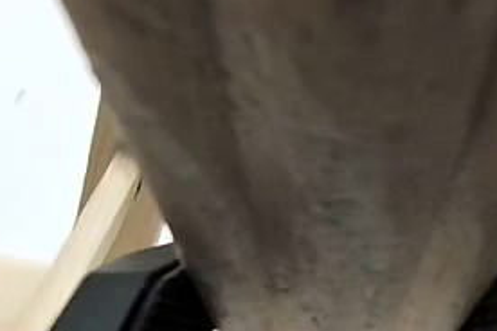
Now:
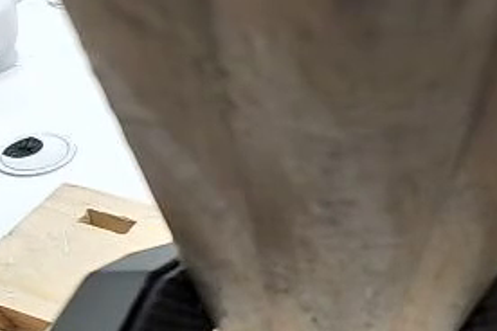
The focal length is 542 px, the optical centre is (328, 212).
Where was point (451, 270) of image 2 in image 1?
on the gripper
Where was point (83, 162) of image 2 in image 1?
out of view
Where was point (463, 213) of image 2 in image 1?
on the gripper
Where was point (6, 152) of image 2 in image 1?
out of view
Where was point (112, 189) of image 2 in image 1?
out of view
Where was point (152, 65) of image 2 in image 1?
on the gripper
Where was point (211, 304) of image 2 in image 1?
on the gripper
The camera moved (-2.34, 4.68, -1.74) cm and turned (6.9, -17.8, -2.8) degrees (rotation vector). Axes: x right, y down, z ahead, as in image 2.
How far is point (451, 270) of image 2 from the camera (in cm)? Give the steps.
Match in image 1: it moves with the camera, so can't triangulate
Depth ≈ 7.0 cm
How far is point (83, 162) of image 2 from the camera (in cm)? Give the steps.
Match in image 1: out of view, so can't triangulate
Depth ≈ 43.1 cm
